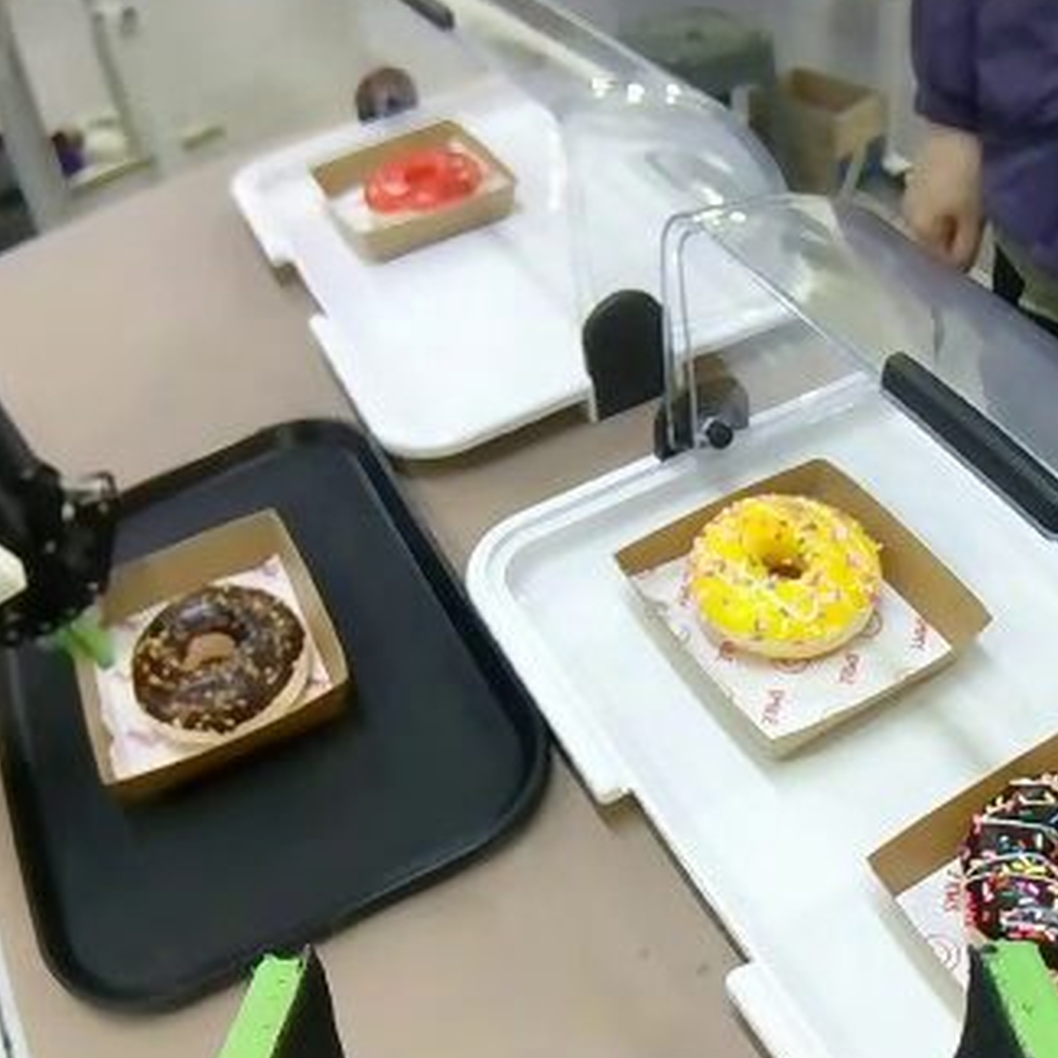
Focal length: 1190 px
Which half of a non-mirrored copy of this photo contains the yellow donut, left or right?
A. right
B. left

A.

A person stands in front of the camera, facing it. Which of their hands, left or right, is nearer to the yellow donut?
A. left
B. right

A.

